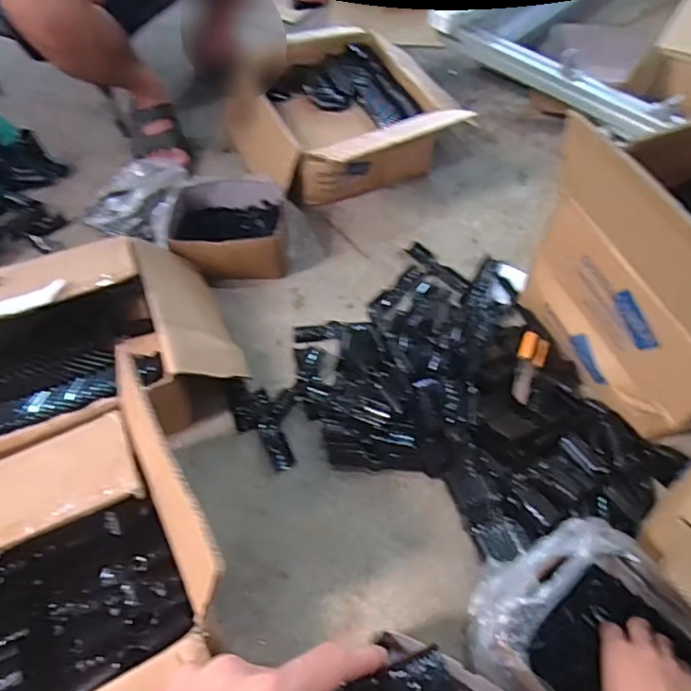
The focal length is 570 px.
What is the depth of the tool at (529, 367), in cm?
82.3
